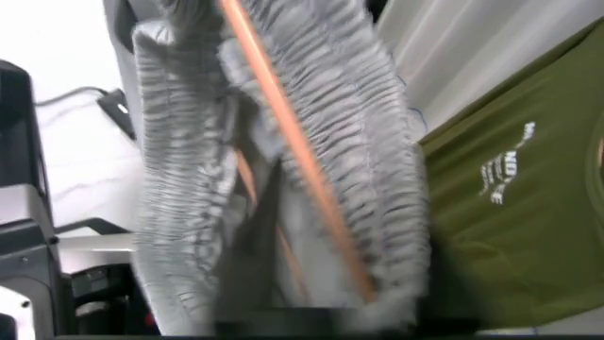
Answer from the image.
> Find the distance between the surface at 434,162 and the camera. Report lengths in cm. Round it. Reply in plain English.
Seen from the camera, the surface at 434,162 lies at a depth of 69 centimetres.
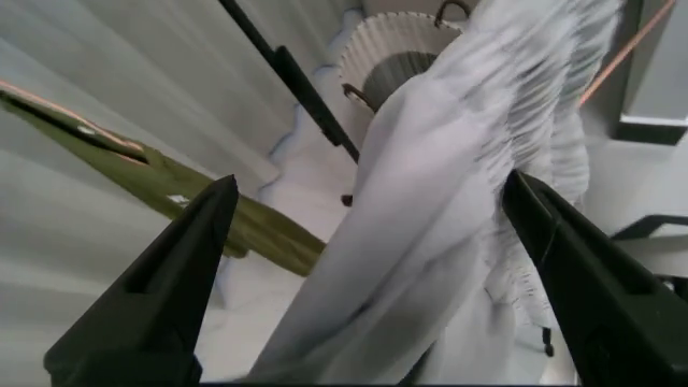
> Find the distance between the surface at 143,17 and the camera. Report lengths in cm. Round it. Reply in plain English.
Seen from the camera, the surface at 143,17 lies at a depth of 97 centimetres.
